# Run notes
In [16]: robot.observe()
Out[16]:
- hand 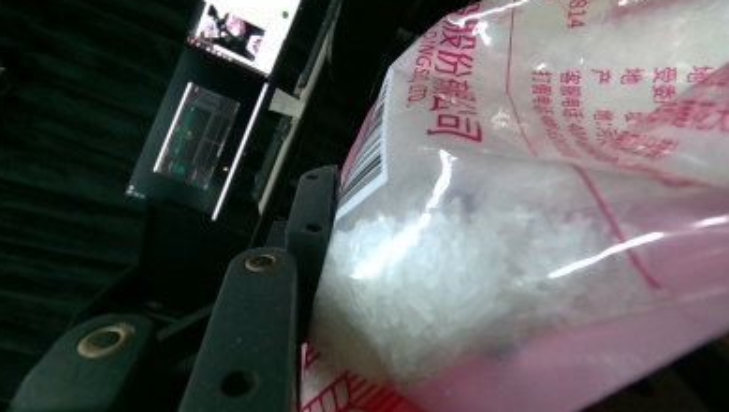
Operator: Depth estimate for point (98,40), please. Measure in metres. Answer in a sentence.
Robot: The camera is separated from point (98,40) by 1.86 meters.
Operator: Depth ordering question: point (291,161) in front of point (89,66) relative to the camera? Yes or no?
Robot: Yes
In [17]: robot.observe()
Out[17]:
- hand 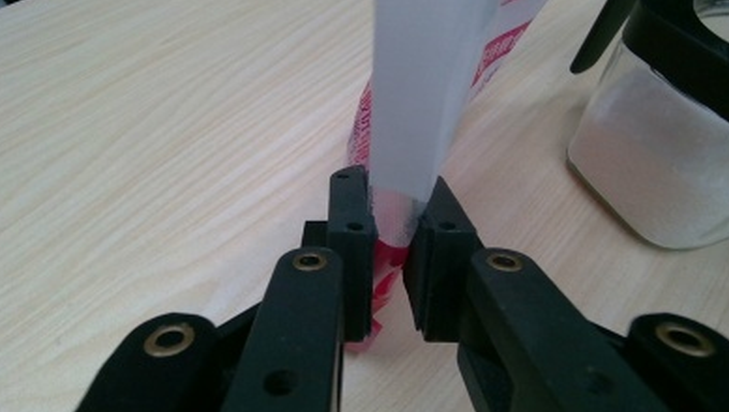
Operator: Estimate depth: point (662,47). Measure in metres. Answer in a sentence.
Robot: Seen from the camera, point (662,47) lies at a depth of 0.14 meters.
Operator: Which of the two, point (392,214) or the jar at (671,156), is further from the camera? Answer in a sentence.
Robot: Between point (392,214) and the jar at (671,156), the more distant from the lens is the jar at (671,156).
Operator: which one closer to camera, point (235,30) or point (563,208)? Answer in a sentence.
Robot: Between point (563,208) and point (235,30), the nearer to the camera turns out to be point (563,208).
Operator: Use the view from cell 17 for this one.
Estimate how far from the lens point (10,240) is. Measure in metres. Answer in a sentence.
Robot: The image puts point (10,240) at a depth of 0.20 meters.
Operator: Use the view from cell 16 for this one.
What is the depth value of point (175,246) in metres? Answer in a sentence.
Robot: Point (175,246) has a depth from the camera of 1.66 meters.
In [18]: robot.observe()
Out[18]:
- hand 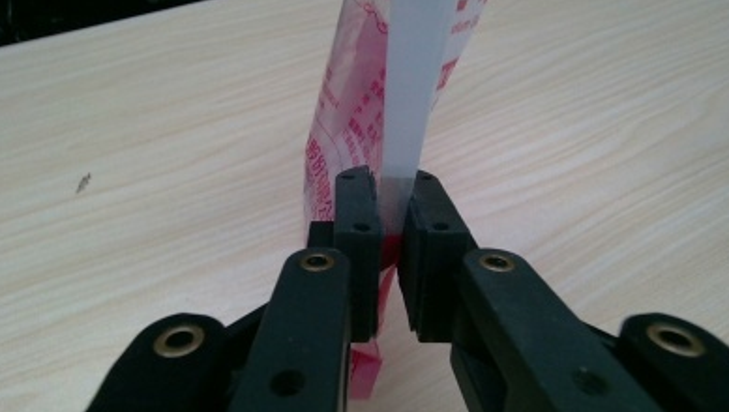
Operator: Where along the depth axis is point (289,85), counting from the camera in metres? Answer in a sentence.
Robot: The range from the camera to point (289,85) is 0.30 meters.
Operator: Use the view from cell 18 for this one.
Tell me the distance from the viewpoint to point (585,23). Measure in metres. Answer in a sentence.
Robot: The scene depth at point (585,23) is 0.35 meters.
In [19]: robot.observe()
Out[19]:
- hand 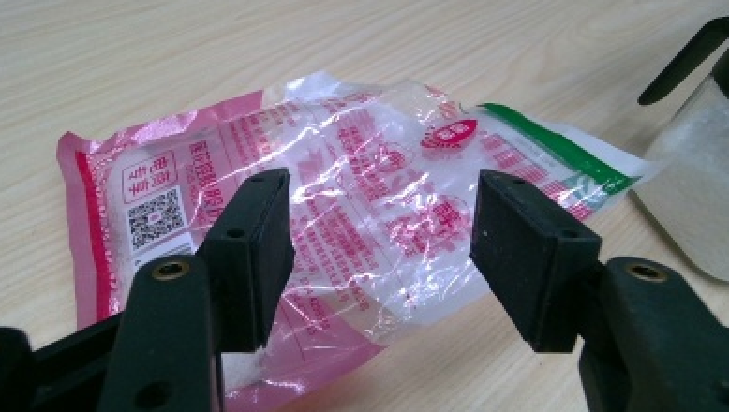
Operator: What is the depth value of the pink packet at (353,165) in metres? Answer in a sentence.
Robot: In camera coordinates, the pink packet at (353,165) has a depth of 0.19 meters.
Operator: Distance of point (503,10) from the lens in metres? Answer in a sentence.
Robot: Point (503,10) is at a depth of 0.33 meters.
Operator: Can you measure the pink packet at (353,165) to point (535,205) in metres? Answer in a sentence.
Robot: Going straight from the pink packet at (353,165) to point (535,205) covers 0.11 meters.
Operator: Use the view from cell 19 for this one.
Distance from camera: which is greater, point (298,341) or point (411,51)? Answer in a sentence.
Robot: Of point (298,341) and point (411,51), the one sitting further away is point (411,51).
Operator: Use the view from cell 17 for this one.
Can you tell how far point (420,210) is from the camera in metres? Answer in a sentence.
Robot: The distance between the lens and point (420,210) is 0.09 meters.
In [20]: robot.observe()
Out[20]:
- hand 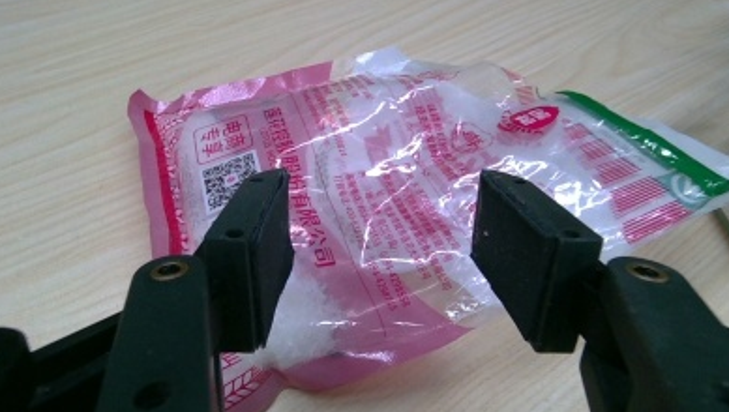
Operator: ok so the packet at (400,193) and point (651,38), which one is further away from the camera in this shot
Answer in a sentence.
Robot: Measured from the camera, the farther of the packet at (400,193) and point (651,38) is point (651,38).
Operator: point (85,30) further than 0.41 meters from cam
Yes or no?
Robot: No
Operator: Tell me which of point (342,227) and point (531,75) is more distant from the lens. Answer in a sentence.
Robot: Of the two, point (342,227) and point (531,75), the farther is point (531,75).
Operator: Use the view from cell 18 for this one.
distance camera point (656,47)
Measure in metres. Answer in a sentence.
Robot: The camera is separated from point (656,47) by 0.32 meters.
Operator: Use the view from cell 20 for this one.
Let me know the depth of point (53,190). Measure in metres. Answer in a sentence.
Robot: Seen from the camera, point (53,190) lies at a depth of 0.18 meters.
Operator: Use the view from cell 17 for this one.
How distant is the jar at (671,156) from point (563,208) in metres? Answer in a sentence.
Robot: The direct distance between point (563,208) and the jar at (671,156) works out to 0.05 meters.
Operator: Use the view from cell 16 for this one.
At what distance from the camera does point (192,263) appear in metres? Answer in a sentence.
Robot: The distance from the camera to point (192,263) comes out to 1.69 meters.
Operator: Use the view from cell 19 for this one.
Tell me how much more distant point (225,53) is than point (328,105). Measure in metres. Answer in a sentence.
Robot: Measured from the camera, point (225,53) sits behind point (328,105) by 0.07 meters.
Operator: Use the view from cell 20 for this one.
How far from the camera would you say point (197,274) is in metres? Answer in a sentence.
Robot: From the look of it, point (197,274) is 0.07 meters from the camera.
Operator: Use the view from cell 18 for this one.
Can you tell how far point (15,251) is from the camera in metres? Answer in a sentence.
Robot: Point (15,251) is at a depth of 0.21 meters.
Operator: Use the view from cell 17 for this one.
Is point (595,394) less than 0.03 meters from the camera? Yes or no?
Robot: No
